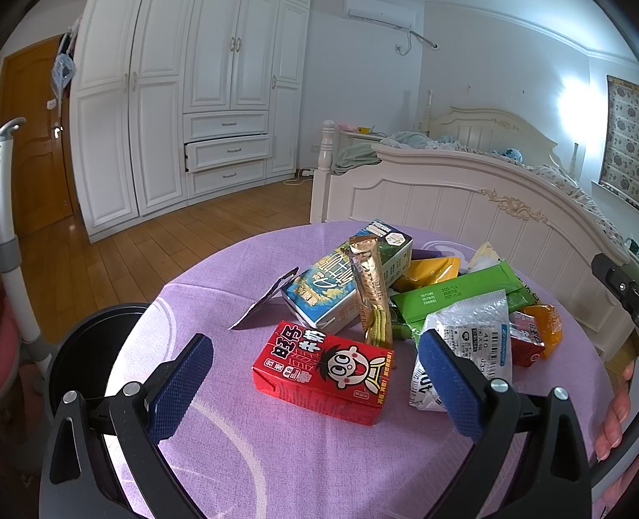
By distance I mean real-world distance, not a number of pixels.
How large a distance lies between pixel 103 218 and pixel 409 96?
11.014 ft

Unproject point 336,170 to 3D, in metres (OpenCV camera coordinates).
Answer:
(0.087, -0.464, 1.268)

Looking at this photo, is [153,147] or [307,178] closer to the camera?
[153,147]

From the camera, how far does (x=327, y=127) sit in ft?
3.815

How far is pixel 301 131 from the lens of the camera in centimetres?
261.1

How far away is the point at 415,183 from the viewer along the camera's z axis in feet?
3.436

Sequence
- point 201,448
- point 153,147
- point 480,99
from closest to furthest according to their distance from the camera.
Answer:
point 201,448, point 153,147, point 480,99

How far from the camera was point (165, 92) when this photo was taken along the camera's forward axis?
127.4cm

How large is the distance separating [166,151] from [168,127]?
18.2 centimetres

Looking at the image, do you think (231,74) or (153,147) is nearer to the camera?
(153,147)

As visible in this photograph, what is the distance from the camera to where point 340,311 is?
209 mm

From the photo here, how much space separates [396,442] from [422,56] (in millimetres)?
3552

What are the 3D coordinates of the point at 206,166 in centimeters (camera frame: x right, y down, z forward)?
(-91.1, -75.7, 181.7)

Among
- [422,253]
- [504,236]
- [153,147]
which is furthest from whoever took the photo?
[153,147]

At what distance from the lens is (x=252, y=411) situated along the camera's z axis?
0.148 meters

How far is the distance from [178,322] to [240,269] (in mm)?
99

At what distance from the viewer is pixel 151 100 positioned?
1.219m

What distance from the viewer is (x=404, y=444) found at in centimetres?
13.5

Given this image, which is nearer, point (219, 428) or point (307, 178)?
point (219, 428)

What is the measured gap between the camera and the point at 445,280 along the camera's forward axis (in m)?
0.248

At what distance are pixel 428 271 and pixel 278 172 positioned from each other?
2.564 meters

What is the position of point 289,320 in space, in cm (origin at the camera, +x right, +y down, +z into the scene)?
(-2.8, 5.6, 22.8)

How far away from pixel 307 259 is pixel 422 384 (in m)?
0.204
